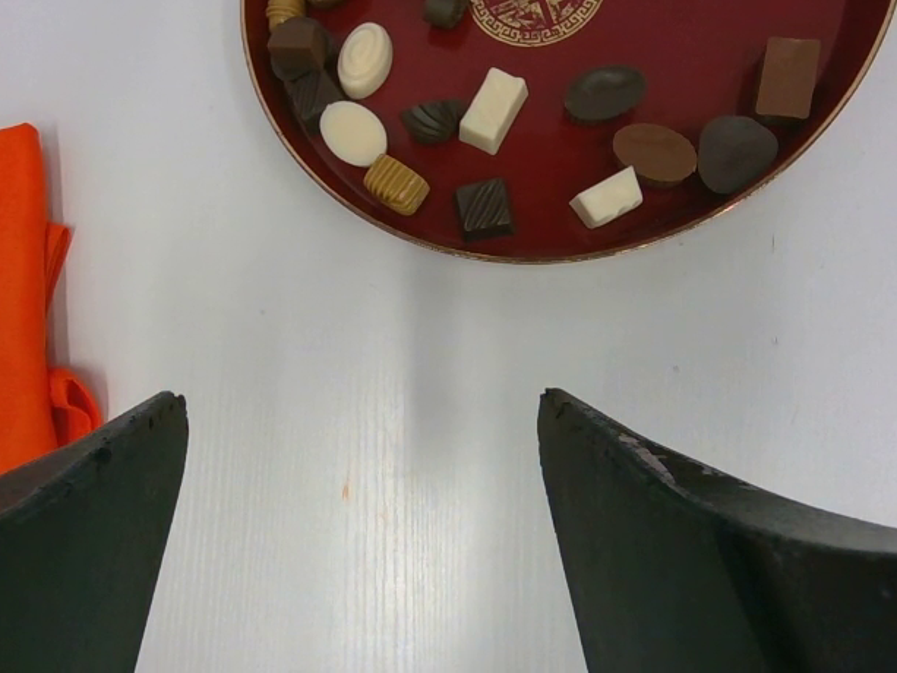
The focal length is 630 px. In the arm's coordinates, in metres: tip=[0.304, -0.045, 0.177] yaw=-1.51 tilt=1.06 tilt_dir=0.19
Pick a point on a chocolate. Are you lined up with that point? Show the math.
Chocolate: pixel (493, 108)
Spot straight below the gripper: (444, 413)
Error right in the picture ~ 0.031 m
Error up in the picture ~ 0.142 m
Picture right, in the arm's axes = (cos(yaw), sin(yaw)) = (cos(-1.51), sin(-1.51)) = (0.061, -0.998)
Picture up, in the arm's axes = (-sin(yaw), cos(yaw)) = (0.998, 0.061)
Move = error right * picture right + error up * picture up = 0.031 * (0.061, -0.998) + 0.142 * (0.998, 0.061) = (0.144, -0.022) m
Target = tip + move = (0.304, -0.045) + (0.144, -0.022) = (0.448, -0.067) m
Length of the move = sqrt(0.144**2 + (-0.022)**2) = 0.146 m
Lined up (within 0.02 m)? 0.146 >= 0.02, so no
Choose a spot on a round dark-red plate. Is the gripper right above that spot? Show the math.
Round dark-red plate: pixel (689, 44)
Spot straight below the gripper: (444, 413)
Error right in the picture ~ 0.124 m
Error up in the picture ~ 0.172 m
Picture right, in the arm's axes = (cos(yaw), sin(yaw)) = (cos(-1.51), sin(-1.51)) = (0.061, -0.998)
Picture up, in the arm's axes = (-sin(yaw), cos(yaw)) = (0.998, 0.061)
Move = error right * picture right + error up * picture up = 0.124 * (0.061, -0.998) + 0.172 * (0.998, 0.061) = (0.179, -0.113) m
Target = tip + move = (0.304, -0.045) + (0.179, -0.113) = (0.483, -0.158) m
Length of the move = sqrt(0.179**2 + (-0.113)**2) = 0.212 m
Lined up (within 0.02 m)? 0.212 >= 0.02, so no
